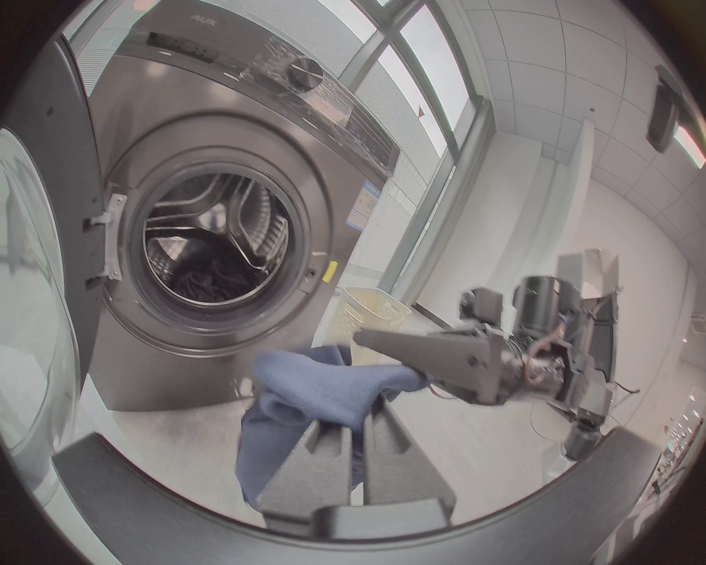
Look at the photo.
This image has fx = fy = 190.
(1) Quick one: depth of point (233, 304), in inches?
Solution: Its depth is about 15.9 in.
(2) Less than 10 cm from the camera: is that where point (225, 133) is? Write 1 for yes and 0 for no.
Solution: 0
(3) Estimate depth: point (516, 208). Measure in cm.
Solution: Roughly 181.7 cm.
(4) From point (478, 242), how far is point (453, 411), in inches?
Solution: Around 79.7 in.
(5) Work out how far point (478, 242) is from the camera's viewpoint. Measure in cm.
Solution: The depth is 211.2 cm.
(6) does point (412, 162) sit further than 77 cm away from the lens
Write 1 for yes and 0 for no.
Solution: 1
